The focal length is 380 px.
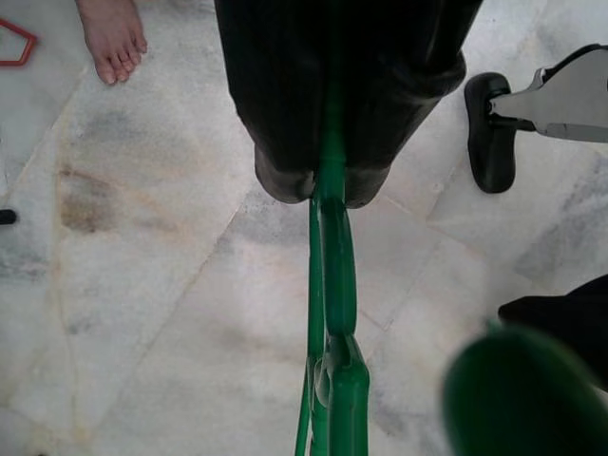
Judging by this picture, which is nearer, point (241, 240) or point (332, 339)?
point (332, 339)

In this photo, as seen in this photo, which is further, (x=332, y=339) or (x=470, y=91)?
(x=470, y=91)

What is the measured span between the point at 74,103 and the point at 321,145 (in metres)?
0.648

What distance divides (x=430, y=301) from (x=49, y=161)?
0.648 meters

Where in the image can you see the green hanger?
(328, 286)

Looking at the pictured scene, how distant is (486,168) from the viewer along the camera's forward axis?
601 millimetres

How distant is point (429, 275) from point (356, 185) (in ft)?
1.915

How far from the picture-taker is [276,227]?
0.607 m

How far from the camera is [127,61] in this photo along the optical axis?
56.4 cm

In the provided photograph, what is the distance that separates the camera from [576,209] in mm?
634

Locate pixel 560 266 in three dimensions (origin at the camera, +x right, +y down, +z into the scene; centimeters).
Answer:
(43.5, 5.6, 63.9)

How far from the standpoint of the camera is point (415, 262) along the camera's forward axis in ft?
2.052

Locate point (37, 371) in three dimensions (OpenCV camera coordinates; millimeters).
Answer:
(-437, 227, 616)

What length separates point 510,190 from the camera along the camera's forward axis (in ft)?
2.054

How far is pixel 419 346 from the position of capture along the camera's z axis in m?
0.631

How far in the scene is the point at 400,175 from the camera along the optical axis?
2.014 ft

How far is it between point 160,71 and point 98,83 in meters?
0.097
